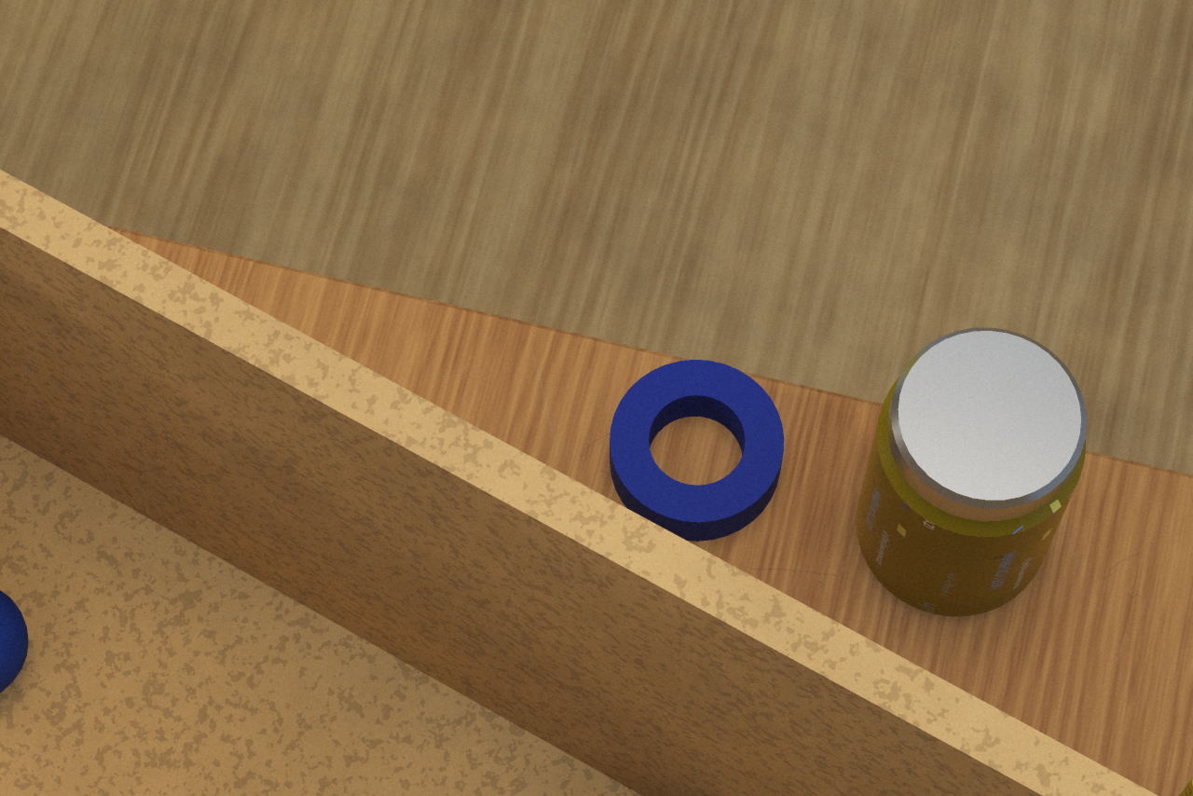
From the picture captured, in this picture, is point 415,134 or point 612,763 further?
point 415,134

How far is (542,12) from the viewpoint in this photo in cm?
183.2

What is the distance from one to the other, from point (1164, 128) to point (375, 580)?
1.064 metres

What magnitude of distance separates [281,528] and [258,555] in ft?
0.155

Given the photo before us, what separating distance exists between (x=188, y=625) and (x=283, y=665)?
35 mm

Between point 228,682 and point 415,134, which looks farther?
point 415,134

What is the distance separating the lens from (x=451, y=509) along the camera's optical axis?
2.441ft

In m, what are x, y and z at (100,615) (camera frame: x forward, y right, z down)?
(0.930, -0.164, 0.072)

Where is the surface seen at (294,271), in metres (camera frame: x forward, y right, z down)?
(0.980, -0.105, -0.044)

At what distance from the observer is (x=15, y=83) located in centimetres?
181.4

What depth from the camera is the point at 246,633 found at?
0.927 meters

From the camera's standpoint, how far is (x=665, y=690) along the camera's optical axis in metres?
0.784

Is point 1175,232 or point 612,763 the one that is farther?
point 1175,232

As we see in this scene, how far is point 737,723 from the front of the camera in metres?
0.774

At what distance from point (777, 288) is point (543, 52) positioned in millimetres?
223

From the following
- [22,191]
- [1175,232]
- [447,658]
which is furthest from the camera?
[1175,232]

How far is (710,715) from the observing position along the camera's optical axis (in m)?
0.781

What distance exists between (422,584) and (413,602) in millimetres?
25

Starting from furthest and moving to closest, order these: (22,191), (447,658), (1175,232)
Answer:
(1175,232) > (447,658) > (22,191)

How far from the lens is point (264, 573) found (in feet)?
3.025

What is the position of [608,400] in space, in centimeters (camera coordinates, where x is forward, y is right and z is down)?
(96.1, 0.4, 0.1)

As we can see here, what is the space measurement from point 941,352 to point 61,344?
262 millimetres

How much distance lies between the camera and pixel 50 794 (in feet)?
2.976
